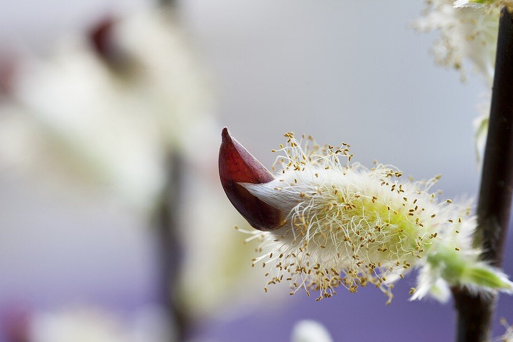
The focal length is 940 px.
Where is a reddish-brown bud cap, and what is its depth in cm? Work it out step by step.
Position in the image: (245, 174)
Edge pixels: (221, 132), (268, 229)
Size in the image = sqrt((268 - 221)**2 + (229 - 132)**2) = 108 px
Real size ~ 1.0 cm
Distance = focal length * real size / size in the image = 940 * 1.0 / 108 = 8.7 cm
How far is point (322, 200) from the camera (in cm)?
9.2
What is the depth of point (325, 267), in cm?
9.4
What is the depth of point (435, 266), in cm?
9.4
